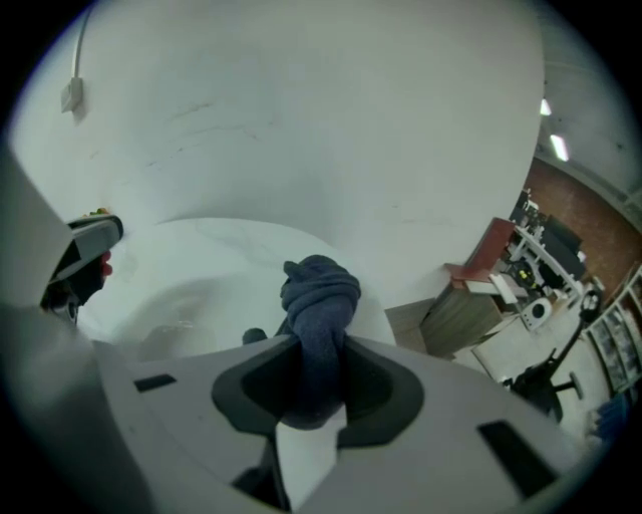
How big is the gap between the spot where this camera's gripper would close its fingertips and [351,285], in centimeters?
4.5

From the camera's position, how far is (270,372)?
64 millimetres

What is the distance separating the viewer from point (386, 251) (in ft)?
1.779

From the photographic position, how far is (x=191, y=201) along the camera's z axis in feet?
1.040

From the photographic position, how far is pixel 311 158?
31.5cm

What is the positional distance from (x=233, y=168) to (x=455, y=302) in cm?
133.7

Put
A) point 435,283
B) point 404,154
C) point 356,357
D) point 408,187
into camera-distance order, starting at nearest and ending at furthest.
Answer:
point 356,357 < point 404,154 < point 408,187 < point 435,283

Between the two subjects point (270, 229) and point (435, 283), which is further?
point (435, 283)

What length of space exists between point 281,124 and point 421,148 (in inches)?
14.49

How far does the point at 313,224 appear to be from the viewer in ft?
1.400

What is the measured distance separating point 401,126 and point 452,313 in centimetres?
114.8

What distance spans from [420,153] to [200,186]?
593 millimetres

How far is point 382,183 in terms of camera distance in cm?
37.7

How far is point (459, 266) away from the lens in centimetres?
70.9

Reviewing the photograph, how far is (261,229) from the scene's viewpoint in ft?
0.944

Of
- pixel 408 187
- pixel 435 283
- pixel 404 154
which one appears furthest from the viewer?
pixel 435 283

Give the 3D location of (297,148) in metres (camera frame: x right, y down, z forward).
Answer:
(-0.053, -0.247, 0.296)

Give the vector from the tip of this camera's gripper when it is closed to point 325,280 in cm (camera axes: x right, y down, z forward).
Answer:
(1.0, -3.5, 0.9)

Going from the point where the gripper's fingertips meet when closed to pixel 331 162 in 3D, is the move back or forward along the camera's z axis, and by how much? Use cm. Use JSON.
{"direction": "forward", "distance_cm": 22.1}

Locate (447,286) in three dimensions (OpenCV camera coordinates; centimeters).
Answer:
(88.3, 20.1, 86.6)

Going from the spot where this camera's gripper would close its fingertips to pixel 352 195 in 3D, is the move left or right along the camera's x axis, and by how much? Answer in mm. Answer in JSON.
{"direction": "right", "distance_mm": 93}

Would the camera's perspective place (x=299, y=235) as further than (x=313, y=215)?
No

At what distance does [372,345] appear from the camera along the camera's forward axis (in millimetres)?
80

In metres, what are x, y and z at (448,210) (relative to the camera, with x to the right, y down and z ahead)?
(0.488, -0.181, 0.464)

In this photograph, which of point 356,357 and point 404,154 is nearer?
point 356,357

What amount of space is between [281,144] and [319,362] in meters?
0.385

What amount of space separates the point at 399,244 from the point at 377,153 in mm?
334
